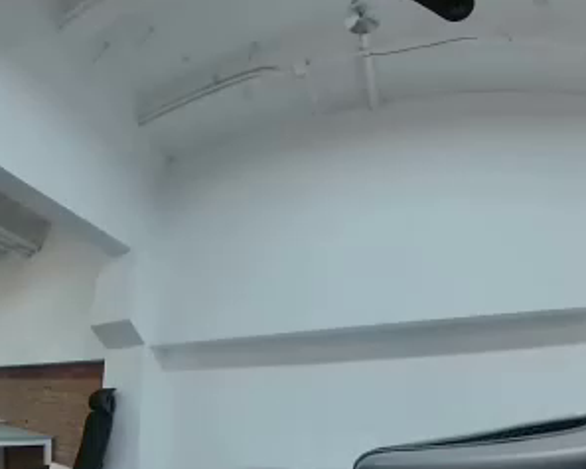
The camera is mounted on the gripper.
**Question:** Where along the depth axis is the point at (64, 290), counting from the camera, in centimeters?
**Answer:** 239.7 centimeters

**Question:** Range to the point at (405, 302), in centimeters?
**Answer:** 144.2 centimeters

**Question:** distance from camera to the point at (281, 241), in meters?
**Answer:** 1.844 meters

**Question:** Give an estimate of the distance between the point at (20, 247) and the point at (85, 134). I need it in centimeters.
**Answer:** 221.9 centimeters

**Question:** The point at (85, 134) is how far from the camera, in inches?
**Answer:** 70.6 inches

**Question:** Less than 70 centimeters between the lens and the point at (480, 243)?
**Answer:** no

